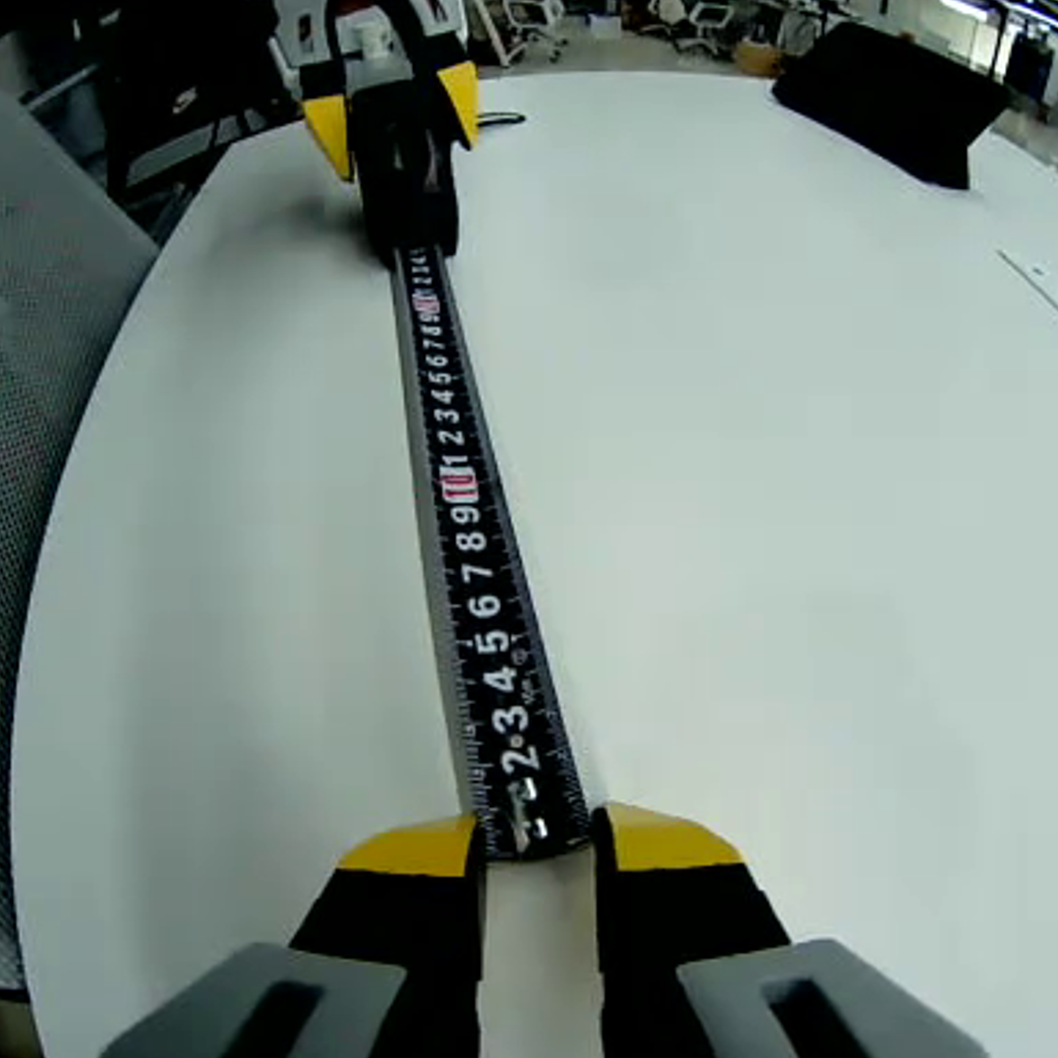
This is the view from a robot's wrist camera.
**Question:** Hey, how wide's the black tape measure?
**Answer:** 2.5 centimetres

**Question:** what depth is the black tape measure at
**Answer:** 12.8 centimetres

